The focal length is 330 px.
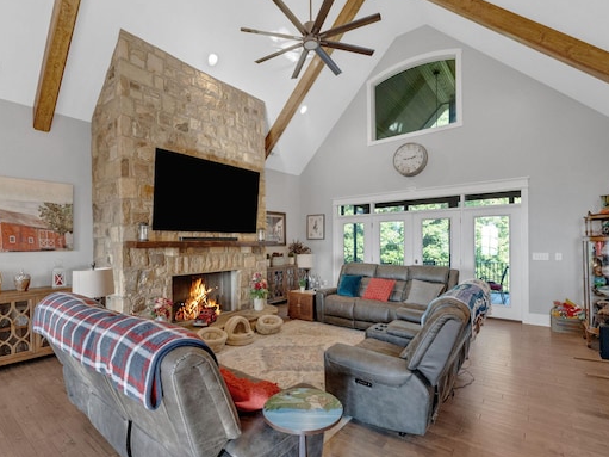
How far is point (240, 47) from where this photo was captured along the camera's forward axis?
519 centimetres

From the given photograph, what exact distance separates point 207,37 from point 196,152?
5.34 feet

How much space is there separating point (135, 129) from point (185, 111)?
90 centimetres

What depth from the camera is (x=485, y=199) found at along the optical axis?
6.03m

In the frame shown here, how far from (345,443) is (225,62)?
5329 millimetres

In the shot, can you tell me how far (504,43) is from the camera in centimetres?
515

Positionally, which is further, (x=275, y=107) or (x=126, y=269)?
(x=275, y=107)

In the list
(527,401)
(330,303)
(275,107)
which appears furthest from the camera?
(275,107)

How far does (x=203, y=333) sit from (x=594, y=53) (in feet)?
18.2

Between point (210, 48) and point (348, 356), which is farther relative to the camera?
point (210, 48)

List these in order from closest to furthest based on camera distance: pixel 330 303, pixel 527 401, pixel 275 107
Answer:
pixel 527 401
pixel 330 303
pixel 275 107

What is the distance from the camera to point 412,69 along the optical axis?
6.99 m

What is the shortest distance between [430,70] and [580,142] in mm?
2969

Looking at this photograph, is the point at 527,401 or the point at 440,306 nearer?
the point at 440,306

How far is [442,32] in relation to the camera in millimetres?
6391

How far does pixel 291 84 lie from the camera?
20.6 ft

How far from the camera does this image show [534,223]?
5.57 metres

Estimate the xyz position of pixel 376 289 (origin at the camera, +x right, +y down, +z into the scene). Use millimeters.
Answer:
(1143, 987, 5325)

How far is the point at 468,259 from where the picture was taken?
6.10 m

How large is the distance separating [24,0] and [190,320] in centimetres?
418

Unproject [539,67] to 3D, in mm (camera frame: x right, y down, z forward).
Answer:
(3489, -2393, 5130)

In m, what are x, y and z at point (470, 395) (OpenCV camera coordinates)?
(1.49, 1.51, 2.98)

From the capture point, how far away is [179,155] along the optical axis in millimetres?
4711
